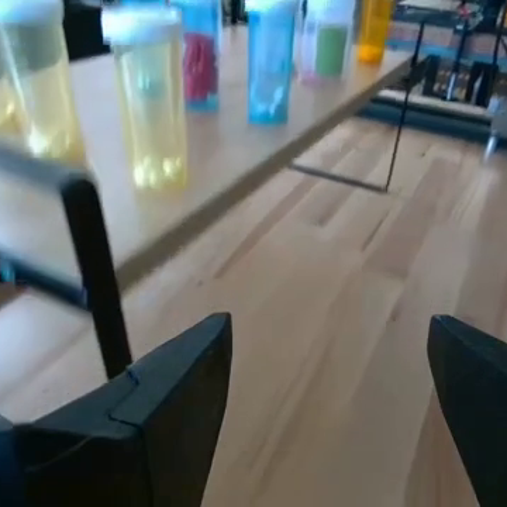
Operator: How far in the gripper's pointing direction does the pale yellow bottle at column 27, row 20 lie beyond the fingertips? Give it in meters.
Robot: ~0.085 meters.
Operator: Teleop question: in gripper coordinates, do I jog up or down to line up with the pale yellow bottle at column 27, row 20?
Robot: Up.
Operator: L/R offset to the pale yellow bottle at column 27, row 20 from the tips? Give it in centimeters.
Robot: 10.8 centimeters left.
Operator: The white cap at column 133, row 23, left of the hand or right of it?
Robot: Left.
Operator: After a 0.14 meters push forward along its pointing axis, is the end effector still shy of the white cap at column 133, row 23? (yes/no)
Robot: No.
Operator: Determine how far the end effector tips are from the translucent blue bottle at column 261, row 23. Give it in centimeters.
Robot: ~18.0 centimeters.
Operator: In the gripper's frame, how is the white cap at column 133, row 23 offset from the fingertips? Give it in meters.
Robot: 0.062 meters left, 0.076 meters up, 0.063 meters forward.
